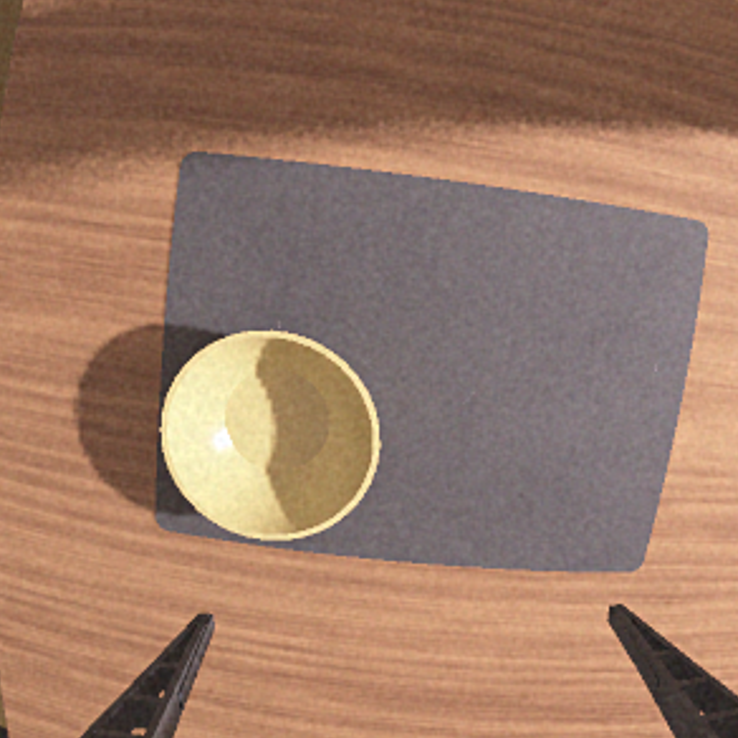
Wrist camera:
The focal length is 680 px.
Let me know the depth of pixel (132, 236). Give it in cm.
33.1 centimetres or so.
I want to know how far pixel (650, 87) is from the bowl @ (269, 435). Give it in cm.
Roughly 27.2 centimetres in a straight line.
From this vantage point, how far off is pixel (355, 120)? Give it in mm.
320 millimetres.
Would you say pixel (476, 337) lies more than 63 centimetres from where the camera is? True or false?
False.
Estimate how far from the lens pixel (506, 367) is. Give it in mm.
The camera is 346 millimetres from pixel (506, 367).
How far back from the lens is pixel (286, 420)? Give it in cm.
Pixel (286, 420) sits about 34.6 centimetres away.
